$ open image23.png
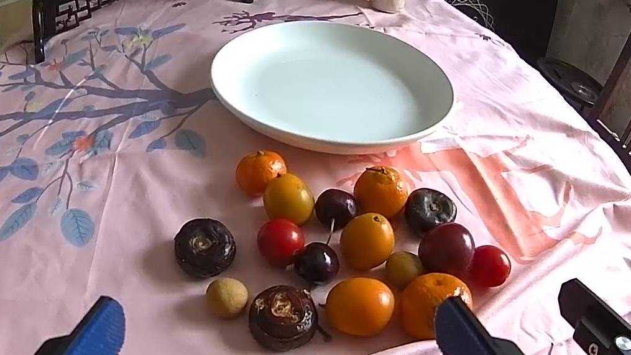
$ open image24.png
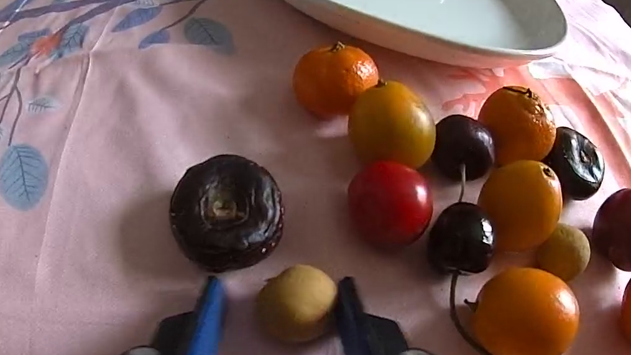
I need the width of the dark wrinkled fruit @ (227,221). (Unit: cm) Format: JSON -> {"value_cm": 3.9}
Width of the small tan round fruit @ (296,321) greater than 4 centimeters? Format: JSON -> {"value": false}
